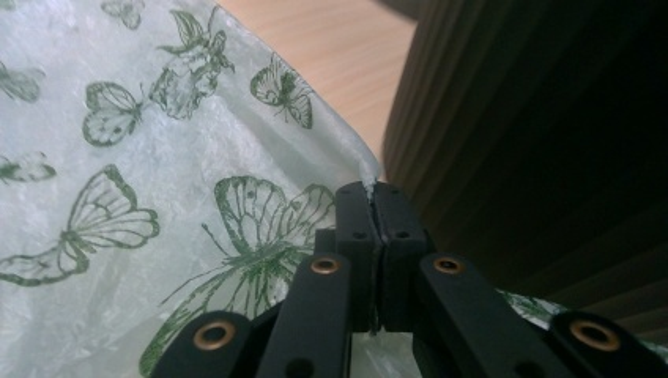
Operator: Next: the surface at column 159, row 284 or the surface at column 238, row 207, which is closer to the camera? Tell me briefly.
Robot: That's the surface at column 159, row 284.
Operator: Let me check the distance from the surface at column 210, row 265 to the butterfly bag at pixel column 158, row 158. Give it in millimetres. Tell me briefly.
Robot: Best guess: 67 millimeters.
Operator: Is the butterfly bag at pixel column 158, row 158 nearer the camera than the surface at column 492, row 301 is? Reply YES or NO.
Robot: NO
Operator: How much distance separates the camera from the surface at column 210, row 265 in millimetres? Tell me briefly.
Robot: Somewhere near 135 millimeters.
